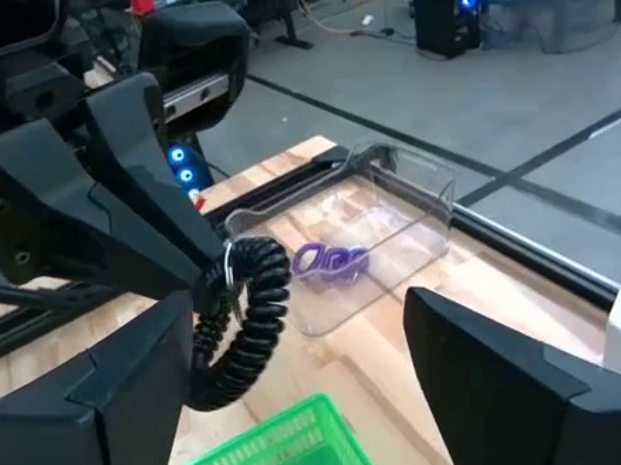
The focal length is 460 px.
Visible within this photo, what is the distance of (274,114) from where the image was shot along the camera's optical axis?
11.429 ft

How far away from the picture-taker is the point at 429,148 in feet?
8.475

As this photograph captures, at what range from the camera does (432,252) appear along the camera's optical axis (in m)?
0.586

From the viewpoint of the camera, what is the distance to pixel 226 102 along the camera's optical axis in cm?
21.5

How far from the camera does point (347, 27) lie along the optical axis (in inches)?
184.61

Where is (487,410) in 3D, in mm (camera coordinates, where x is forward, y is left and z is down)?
(78, -29, 29)

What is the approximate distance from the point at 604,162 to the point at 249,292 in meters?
2.438

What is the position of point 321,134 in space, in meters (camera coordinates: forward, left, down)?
(3.038, -0.062, -0.643)

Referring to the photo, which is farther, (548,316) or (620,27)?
(620,27)

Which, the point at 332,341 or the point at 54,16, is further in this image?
the point at 332,341

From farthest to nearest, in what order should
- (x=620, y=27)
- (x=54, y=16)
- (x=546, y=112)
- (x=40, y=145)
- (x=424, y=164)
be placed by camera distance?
(x=620, y=27)
(x=546, y=112)
(x=424, y=164)
(x=54, y=16)
(x=40, y=145)

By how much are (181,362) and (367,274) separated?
449 mm

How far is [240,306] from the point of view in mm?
127

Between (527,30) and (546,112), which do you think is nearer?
(546,112)

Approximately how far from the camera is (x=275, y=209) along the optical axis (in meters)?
0.743

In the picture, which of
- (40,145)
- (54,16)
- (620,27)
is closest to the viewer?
(40,145)

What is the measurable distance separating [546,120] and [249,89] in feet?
8.038

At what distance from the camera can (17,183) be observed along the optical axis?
0.393 ft

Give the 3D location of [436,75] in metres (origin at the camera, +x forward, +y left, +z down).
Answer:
(3.399, -0.897, -1.130)

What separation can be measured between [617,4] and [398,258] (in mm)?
3729

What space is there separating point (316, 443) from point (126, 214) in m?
0.356

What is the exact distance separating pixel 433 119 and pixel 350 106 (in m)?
0.661

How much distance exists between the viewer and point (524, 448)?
7.0cm
